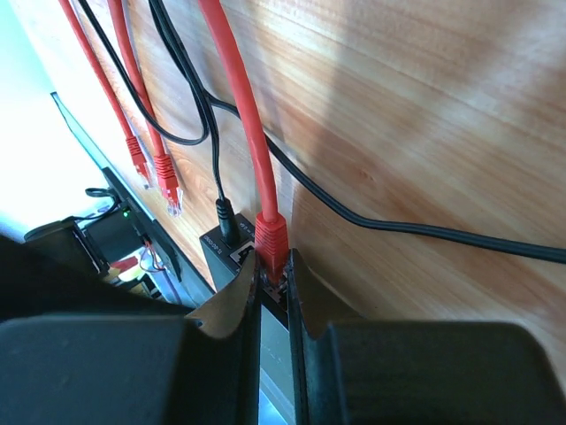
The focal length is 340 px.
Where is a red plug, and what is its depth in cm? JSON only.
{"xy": [271, 243], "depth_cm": 12.9}
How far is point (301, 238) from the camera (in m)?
0.141
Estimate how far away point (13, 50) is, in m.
0.511
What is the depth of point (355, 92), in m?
0.081
